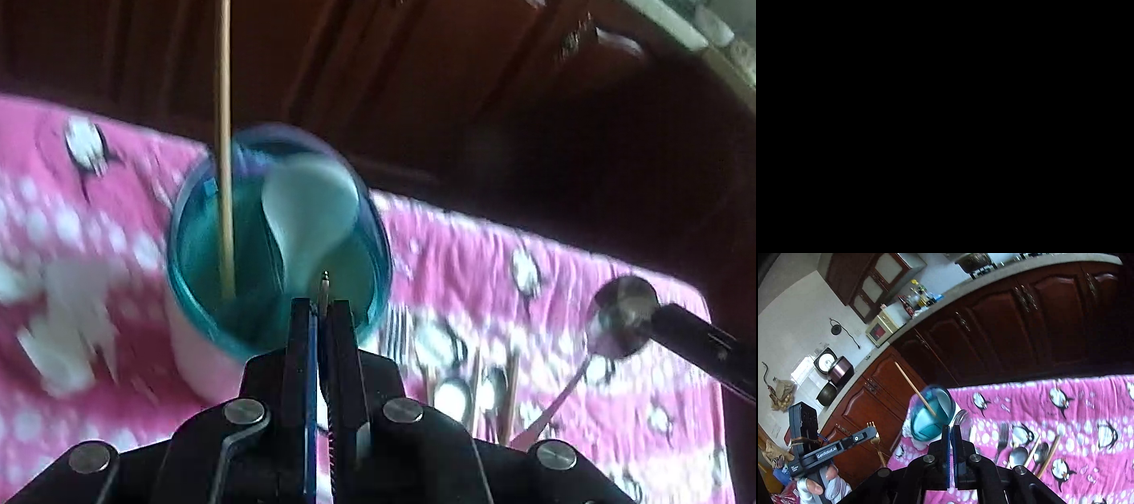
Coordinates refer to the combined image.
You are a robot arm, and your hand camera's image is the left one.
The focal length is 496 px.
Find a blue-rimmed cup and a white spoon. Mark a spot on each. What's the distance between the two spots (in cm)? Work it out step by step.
Blue-rimmed cup: pixel (279, 257), depth ≈ 28.3 cm
White spoon: pixel (312, 209), depth ≈ 28.4 cm
Difference in the image plane ≈ 3.3 cm
Depth difference = 28.4 - 28.3 = 0.1 cm
Straight-line distance = √(difference in the image plane² + depth difference²) = √(3.3² + 0.1²) = 3.3 cm
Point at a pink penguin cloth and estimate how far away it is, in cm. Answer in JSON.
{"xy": [3, 237], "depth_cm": 28.5}
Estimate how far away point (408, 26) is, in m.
0.912
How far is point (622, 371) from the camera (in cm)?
42.5
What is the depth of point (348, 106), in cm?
104.8
